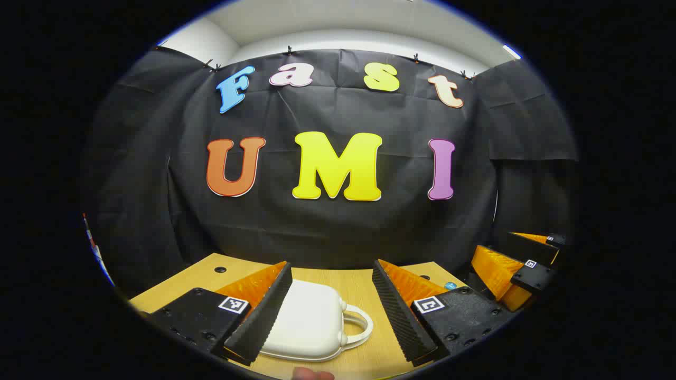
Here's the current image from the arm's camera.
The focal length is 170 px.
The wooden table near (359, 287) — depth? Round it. Approximately 50 centimetres.
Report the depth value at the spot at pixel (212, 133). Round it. Roughly 61 centimetres.
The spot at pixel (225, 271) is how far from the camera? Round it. Maybe 48 centimetres.
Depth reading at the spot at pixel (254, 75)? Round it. Around 62 centimetres.
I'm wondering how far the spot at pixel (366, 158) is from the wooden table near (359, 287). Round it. Roughly 55 centimetres in a straight line.
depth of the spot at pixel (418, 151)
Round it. 64 centimetres from the camera.
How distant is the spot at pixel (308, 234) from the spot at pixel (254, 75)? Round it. It's about 97 centimetres.
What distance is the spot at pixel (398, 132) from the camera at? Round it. The depth is 64 centimetres.
